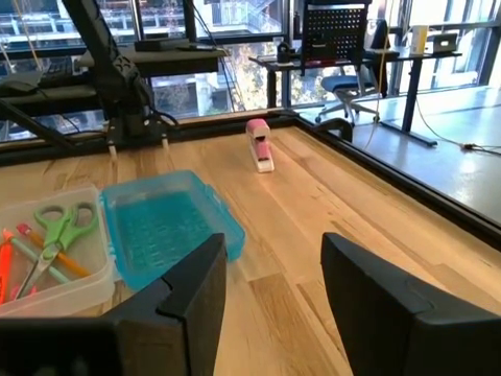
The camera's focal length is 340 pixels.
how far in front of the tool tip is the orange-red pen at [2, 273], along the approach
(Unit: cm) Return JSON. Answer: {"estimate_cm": 21.0}
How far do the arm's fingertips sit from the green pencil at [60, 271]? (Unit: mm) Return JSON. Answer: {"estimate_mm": 335}
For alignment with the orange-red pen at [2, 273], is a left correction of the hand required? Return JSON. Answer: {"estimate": true}
